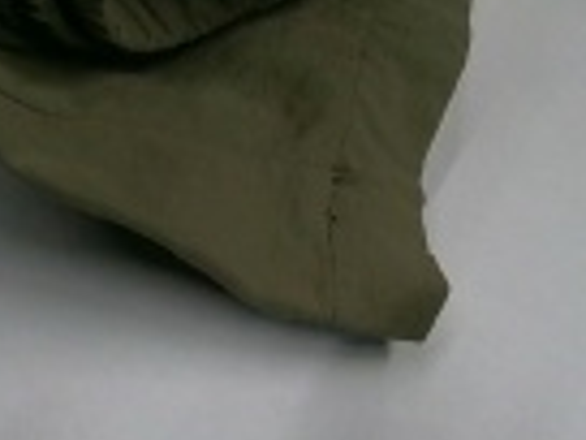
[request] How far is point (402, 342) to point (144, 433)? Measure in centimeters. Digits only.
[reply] 4.9
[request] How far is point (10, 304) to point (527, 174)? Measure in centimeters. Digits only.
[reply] 11.0
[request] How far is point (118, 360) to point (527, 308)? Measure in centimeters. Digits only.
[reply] 7.7
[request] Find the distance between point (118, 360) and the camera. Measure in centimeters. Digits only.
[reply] 14.6
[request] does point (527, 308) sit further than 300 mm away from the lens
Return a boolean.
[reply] false
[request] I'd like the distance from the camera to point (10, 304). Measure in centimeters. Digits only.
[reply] 14.5
